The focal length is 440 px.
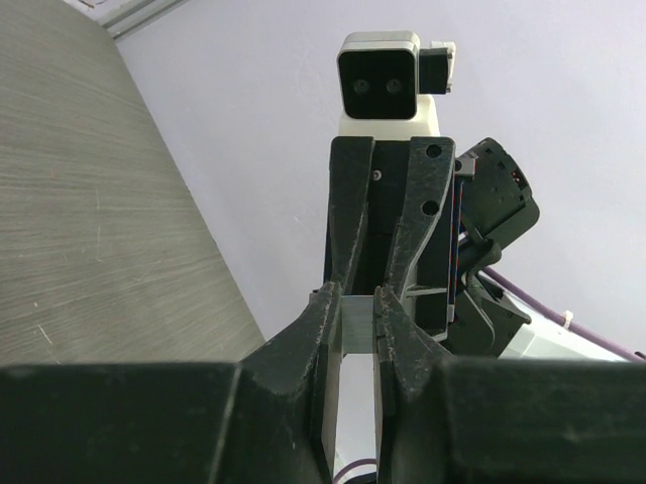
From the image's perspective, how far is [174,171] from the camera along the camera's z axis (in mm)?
702

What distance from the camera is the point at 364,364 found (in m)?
0.739

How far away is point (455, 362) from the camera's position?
0.112 feet

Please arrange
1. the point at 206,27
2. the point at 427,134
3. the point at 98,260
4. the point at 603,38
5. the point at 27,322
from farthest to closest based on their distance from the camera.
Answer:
the point at 206,27 → the point at 603,38 → the point at 98,260 → the point at 27,322 → the point at 427,134

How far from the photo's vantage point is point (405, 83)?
22.5cm

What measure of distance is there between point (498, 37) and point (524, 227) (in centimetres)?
49.7

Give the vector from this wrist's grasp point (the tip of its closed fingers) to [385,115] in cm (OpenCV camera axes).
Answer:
(2.3, -8.8, 8.9)

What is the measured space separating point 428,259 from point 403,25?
0.597 m

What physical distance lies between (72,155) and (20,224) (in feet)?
0.440

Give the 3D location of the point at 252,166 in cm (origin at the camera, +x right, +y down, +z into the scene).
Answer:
(-11.3, -12.3, 73.1)

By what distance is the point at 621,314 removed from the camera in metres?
0.645

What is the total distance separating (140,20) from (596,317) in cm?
87.9

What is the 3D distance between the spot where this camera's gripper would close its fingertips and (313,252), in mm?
573

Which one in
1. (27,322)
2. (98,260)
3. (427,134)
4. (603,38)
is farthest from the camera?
(603,38)

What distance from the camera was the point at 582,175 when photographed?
0.649 metres

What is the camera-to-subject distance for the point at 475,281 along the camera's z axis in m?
0.326

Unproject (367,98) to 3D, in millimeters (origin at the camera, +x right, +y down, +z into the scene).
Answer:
(25, -77, 234)

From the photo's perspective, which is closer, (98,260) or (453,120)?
(98,260)

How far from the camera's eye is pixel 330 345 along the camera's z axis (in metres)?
0.096

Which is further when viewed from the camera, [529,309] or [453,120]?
[453,120]

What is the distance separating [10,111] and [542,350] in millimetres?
514

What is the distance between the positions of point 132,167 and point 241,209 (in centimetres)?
19.0

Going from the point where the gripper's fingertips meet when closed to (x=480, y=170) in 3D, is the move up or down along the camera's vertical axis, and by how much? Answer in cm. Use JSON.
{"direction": "up", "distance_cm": 6.7}

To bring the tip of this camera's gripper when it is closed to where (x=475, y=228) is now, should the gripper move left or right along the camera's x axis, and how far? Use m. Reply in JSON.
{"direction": "right", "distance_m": 0.095}

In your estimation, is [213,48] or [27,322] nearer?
[27,322]

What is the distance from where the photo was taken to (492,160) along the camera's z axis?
0.935ft

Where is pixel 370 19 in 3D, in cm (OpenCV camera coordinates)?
(7.8, -35.7, 69.4)
